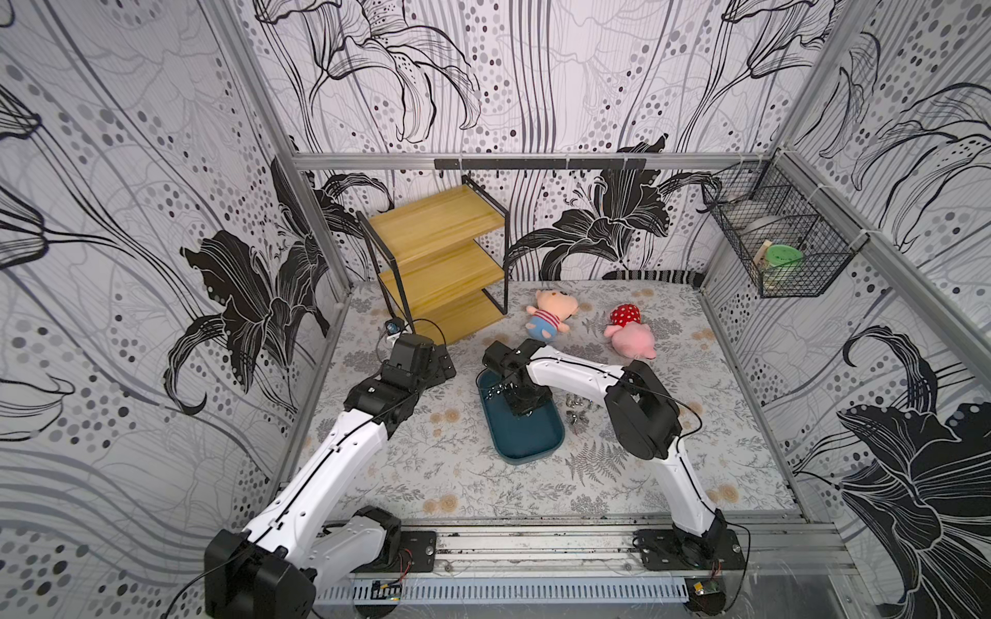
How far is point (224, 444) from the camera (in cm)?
75.7
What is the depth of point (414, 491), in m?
0.834
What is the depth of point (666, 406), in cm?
58.6
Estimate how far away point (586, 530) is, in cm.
79.3
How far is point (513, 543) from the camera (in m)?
0.766
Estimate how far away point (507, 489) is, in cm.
83.3
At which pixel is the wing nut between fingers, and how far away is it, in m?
(577, 417), 0.928 m
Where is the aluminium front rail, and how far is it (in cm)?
(563, 550), 76.3 cm
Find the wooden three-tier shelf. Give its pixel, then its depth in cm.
(442, 260), 106.5 cm
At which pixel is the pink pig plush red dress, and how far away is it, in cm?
(636, 339), 100.3 cm
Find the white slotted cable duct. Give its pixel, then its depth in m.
(353, 589), 0.719 m
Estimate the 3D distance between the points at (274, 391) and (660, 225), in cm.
112.8
